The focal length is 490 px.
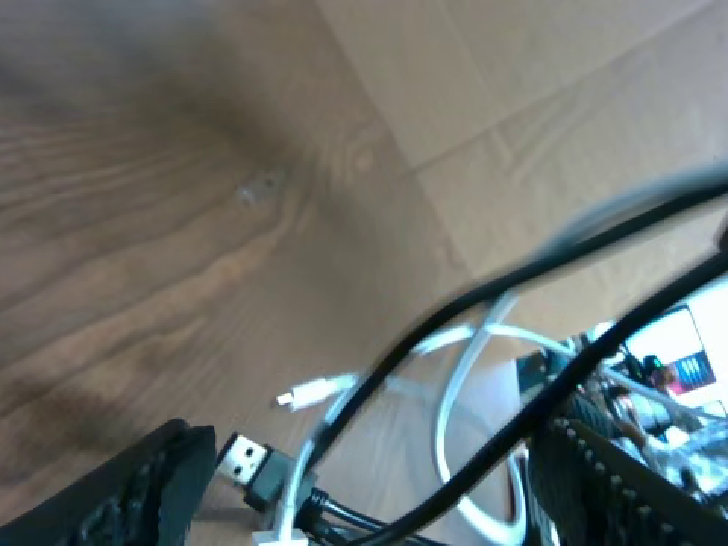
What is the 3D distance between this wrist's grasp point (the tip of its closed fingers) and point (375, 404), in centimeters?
29.0

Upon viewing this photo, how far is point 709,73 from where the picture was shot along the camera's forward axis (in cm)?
69.4

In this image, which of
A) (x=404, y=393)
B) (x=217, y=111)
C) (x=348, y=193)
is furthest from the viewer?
(x=348, y=193)

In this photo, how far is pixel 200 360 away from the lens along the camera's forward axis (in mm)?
243

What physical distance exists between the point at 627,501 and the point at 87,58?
309mm

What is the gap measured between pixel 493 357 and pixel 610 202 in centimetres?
31.6

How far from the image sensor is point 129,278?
22.7 cm

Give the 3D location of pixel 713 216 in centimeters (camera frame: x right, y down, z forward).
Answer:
(55.6, -9.1, 76.3)

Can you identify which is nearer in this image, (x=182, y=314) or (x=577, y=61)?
(x=182, y=314)

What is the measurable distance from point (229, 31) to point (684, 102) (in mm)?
658

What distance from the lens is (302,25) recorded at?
2.193ft

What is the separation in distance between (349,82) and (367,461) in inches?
23.27

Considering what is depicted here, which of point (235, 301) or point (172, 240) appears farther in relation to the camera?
point (235, 301)

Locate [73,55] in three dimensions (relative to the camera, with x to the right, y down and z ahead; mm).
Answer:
(-151, -114, 258)

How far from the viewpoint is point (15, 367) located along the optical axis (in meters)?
0.168

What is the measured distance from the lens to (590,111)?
2.465 feet

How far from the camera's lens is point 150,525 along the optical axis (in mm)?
79

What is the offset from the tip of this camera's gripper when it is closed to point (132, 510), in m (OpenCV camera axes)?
(-0.035, 0.000, -0.025)

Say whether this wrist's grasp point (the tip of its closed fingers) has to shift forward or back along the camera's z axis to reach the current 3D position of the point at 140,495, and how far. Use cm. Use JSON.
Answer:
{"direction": "back", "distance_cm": 2.2}

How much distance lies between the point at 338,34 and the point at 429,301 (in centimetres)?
46.9

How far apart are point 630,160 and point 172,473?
0.845 meters

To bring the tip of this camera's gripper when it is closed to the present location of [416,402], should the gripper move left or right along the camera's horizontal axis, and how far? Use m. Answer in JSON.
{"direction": "right", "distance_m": 0.046}

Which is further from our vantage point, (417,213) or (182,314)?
(417,213)

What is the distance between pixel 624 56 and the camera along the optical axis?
0.712m

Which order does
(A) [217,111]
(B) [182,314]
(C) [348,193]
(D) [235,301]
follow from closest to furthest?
(B) [182,314] < (D) [235,301] < (A) [217,111] < (C) [348,193]

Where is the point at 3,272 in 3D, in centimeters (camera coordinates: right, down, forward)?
(-12.9, 0.0, 17.9)

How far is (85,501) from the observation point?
6.2cm
